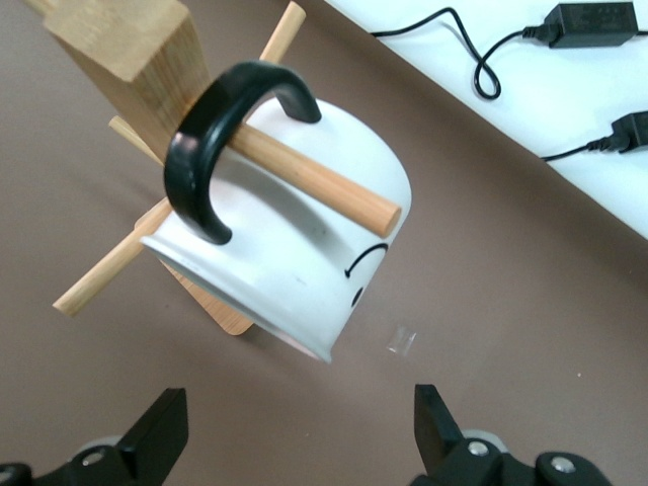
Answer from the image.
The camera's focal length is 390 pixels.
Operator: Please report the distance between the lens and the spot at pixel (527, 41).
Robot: 50.0 cm, roughly.
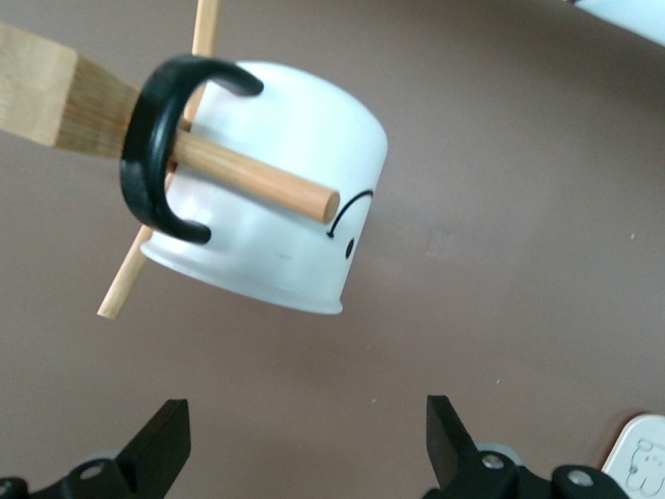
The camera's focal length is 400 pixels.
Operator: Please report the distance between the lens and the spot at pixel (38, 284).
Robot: 44.3 cm, roughly.
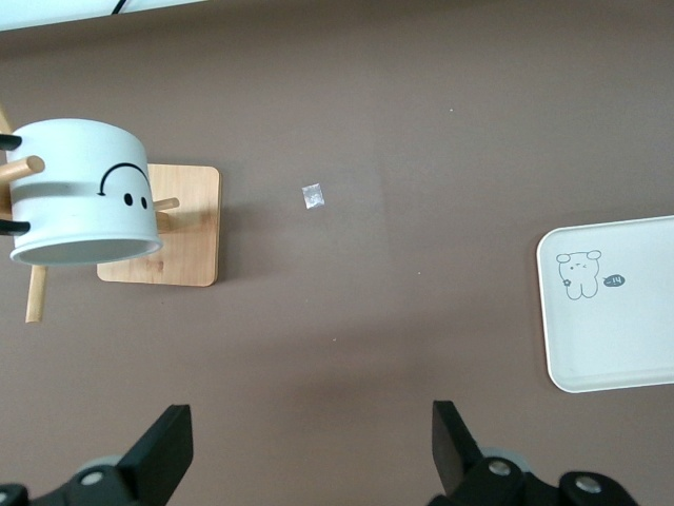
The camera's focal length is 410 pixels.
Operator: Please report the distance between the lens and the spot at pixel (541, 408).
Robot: 54.5 cm, roughly.
